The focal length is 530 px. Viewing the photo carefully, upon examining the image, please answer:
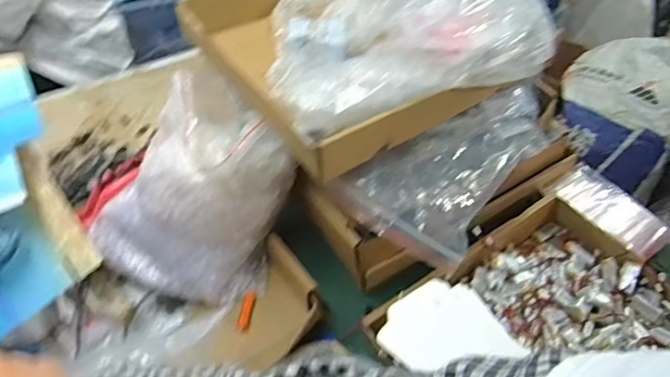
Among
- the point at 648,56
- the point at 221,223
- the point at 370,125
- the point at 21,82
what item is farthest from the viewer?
the point at 648,56

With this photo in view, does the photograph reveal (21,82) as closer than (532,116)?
No

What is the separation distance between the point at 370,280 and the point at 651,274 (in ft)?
1.18

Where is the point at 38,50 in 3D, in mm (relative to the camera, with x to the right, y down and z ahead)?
(-681, -322, 1320)

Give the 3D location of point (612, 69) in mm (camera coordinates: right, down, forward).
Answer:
(751, -322, 1346)

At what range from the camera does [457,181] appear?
0.60m

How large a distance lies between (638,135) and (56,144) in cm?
129.0

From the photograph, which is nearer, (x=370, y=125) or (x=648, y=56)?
(x=370, y=125)

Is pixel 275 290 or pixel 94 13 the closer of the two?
pixel 275 290

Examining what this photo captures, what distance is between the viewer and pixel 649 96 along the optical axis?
1.26 m

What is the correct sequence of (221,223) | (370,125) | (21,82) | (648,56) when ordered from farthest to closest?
(648,56) > (21,82) > (221,223) > (370,125)

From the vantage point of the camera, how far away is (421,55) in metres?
0.62

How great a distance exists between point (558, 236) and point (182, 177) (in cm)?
51.5

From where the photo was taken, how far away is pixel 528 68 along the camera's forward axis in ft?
2.01

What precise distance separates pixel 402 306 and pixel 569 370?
0.36 m

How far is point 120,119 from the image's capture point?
106.5 cm

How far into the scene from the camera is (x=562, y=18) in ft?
6.22

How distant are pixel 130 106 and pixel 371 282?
680mm

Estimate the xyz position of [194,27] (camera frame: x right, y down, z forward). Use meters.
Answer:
(-0.179, -0.209, 0.709)

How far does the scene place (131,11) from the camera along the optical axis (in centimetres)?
219.6

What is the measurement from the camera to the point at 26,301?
0.67 meters

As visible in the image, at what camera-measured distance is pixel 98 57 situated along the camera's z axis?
1377 millimetres

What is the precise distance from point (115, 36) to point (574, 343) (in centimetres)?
131.8
